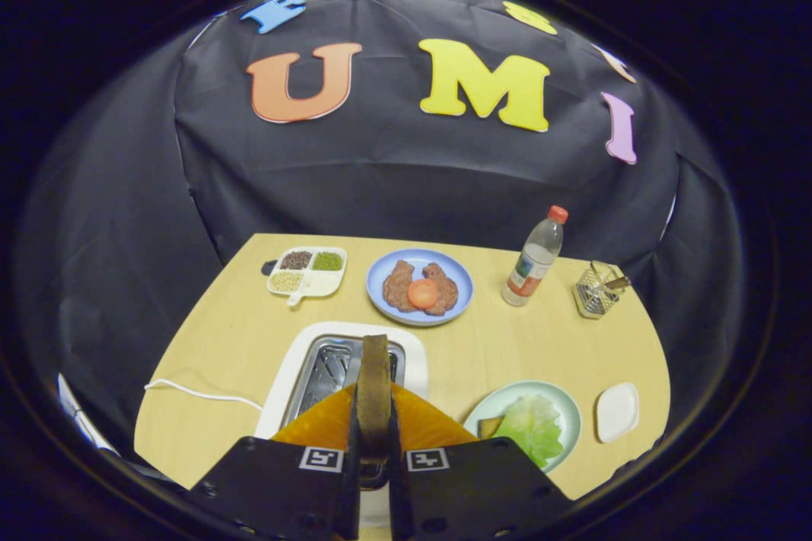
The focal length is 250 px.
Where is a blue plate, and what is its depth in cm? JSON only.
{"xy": [417, 257], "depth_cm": 54.2}
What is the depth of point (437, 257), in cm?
53.2
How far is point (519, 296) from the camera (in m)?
0.424
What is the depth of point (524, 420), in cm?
23.1
